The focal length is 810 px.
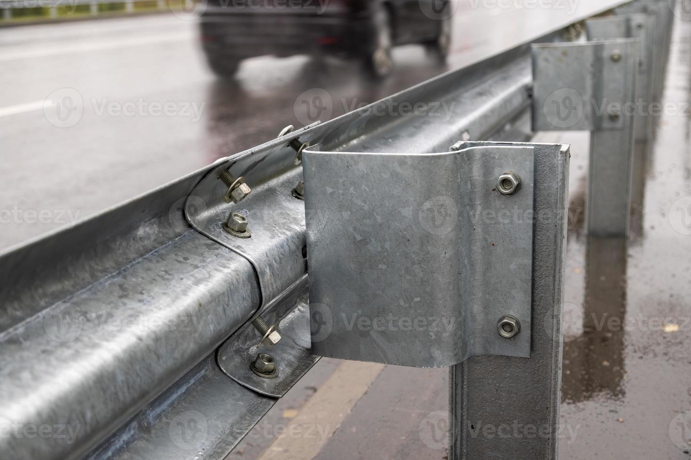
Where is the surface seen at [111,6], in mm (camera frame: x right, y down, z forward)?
(-7568, -7234, 26156)

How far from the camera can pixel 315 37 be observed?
12.3 meters

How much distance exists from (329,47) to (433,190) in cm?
1144

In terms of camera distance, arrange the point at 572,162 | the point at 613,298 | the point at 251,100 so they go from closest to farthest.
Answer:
the point at 613,298, the point at 572,162, the point at 251,100

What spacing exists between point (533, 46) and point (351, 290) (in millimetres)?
2480

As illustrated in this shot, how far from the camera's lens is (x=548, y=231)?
59.5 inches

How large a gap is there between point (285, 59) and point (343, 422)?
1161cm

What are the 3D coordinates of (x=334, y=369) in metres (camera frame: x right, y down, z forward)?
(-0.05, 0.61, 3.54)

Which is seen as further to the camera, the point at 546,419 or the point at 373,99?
the point at 373,99

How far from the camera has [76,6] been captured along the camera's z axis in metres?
25.0

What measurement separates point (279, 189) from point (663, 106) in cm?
808

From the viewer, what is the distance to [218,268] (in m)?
1.30

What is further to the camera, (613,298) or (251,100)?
(251,100)

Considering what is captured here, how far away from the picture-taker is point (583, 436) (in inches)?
105

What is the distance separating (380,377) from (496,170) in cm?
190

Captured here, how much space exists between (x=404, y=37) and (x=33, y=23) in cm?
1306

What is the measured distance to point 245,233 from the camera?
1.45 meters

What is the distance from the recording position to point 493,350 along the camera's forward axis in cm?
160

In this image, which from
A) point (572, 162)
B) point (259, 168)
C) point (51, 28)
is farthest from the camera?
point (51, 28)

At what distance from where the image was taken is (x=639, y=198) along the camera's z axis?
531cm

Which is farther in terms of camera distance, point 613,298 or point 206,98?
point 206,98

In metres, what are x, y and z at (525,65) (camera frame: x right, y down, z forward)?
(0.88, -0.81, 3.96)

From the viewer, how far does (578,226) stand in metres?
4.81
